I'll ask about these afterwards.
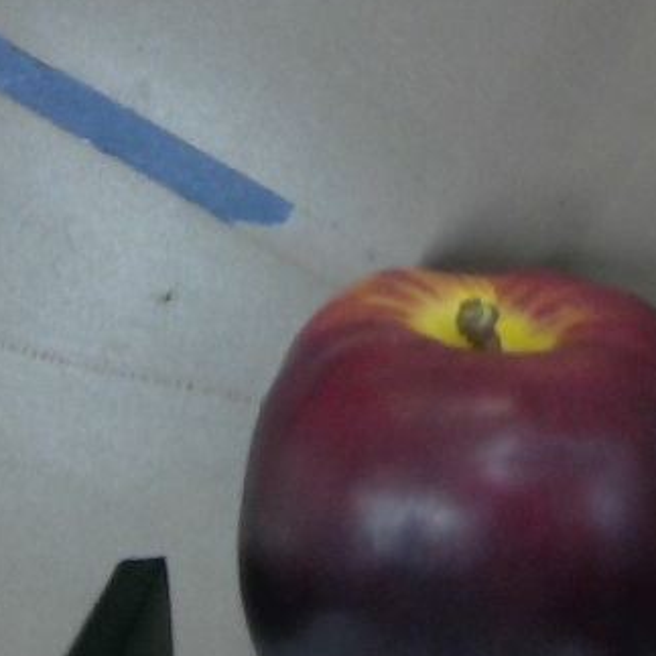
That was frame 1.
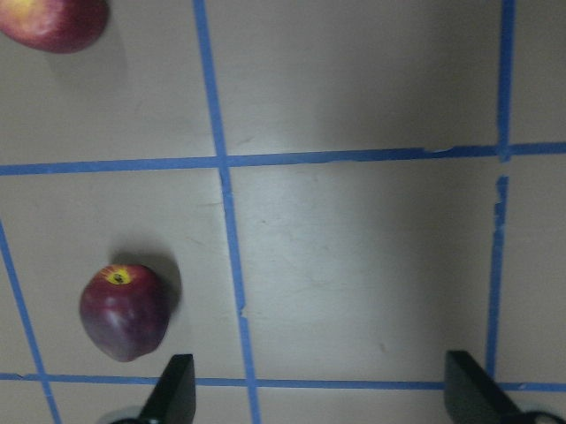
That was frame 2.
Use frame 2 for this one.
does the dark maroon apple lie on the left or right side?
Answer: left
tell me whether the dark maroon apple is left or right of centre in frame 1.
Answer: right
